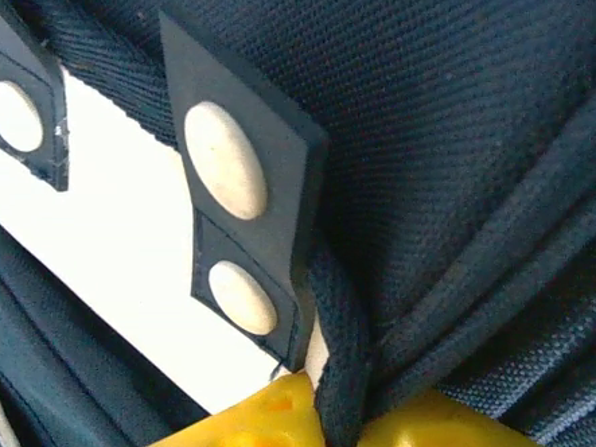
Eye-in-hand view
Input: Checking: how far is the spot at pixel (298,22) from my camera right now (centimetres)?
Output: 7.4 cm
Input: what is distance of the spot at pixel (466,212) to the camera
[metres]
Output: 0.064 m
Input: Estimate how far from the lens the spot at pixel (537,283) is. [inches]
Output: 2.4 in
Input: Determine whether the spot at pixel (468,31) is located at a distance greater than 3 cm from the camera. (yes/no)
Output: Yes
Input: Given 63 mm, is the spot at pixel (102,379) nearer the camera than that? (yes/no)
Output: No
